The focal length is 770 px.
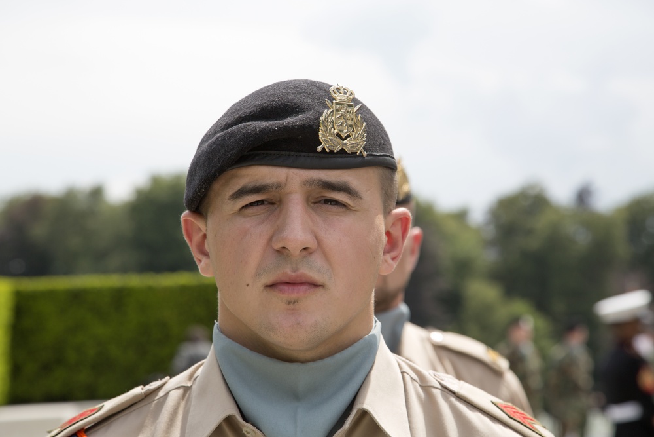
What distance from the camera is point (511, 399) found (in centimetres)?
360

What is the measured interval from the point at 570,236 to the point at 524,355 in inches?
1492

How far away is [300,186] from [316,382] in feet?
1.66

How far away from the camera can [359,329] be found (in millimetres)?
2041

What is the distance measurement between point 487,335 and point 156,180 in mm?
27437

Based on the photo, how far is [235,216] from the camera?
1.93 m

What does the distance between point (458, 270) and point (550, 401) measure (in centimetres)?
4083

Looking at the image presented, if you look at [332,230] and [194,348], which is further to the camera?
[194,348]

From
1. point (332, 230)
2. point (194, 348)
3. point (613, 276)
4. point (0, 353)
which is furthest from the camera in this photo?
point (613, 276)

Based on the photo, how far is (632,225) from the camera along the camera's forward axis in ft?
163

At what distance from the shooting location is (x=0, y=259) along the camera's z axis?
5950 cm

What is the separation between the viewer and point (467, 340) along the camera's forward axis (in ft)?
13.0

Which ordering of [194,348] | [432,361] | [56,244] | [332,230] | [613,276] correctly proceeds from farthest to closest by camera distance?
[56,244]
[613,276]
[194,348]
[432,361]
[332,230]

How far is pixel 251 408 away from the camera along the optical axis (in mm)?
1964

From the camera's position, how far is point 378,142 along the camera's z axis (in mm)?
2037

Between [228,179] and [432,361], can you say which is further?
[432,361]

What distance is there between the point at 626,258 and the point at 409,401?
47500 mm

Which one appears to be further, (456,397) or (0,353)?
(0,353)

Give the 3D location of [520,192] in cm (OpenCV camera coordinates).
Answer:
(1384, -182, 5516)

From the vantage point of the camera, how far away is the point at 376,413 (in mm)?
1920

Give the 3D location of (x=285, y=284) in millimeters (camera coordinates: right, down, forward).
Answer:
(-101, 158, 1872)

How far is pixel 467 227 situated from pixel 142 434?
202 ft

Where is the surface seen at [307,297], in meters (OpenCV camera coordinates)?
(-0.05, 0.19, 1.85)
